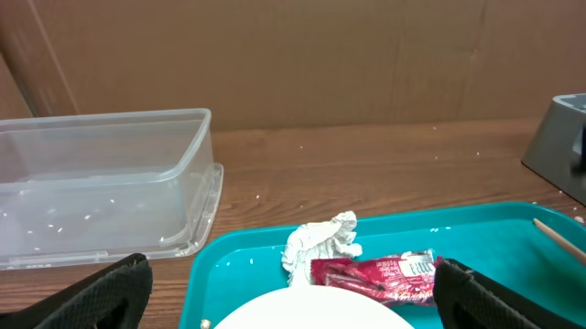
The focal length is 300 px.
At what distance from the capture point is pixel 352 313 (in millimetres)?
236

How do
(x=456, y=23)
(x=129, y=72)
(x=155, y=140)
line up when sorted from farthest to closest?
(x=129, y=72)
(x=456, y=23)
(x=155, y=140)

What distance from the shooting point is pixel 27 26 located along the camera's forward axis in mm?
516

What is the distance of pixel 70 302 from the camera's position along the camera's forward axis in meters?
0.063

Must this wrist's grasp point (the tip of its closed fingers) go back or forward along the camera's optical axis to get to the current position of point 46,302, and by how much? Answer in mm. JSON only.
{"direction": "back", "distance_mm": 33}

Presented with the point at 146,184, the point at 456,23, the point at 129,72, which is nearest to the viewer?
the point at 146,184

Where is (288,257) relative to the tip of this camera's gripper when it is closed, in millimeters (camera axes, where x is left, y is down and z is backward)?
(4, 55, -192)

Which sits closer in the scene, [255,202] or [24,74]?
[255,202]

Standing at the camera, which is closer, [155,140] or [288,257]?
[288,257]

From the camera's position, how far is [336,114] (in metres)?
0.608

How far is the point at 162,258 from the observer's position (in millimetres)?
321

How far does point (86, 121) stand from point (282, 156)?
0.967 feet

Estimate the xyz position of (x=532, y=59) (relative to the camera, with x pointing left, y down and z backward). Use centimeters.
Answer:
(-45.4, -20.2, -56.0)

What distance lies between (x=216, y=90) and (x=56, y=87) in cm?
31.1

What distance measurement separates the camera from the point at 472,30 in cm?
53.1

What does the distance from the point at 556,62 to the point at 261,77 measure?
564mm

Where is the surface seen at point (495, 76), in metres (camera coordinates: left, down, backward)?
(-0.393, -0.174, -0.573)

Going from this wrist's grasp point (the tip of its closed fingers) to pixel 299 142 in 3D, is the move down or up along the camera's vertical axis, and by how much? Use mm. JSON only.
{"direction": "up", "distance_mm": 78}

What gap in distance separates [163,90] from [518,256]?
608mm

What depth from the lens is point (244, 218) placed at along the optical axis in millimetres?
376

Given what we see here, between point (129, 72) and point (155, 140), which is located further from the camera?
point (129, 72)

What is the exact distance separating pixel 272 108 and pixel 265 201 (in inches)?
10.01

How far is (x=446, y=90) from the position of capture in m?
0.586

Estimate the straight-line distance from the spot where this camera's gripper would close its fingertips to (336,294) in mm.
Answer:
170

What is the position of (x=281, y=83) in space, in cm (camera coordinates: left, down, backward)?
(2.3, -15.8, -57.5)

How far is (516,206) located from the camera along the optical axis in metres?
0.348

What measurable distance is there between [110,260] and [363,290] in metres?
0.266
